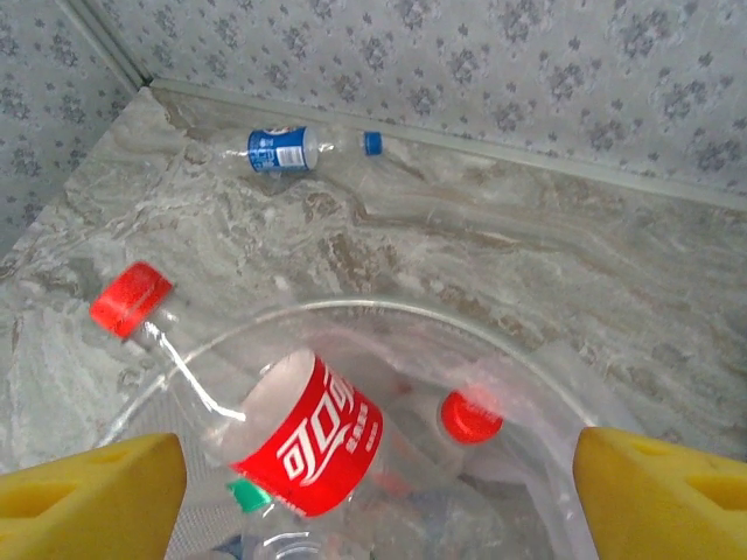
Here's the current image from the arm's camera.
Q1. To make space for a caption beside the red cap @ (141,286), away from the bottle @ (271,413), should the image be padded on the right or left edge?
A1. Left

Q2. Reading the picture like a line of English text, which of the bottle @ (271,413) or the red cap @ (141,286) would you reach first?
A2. The red cap

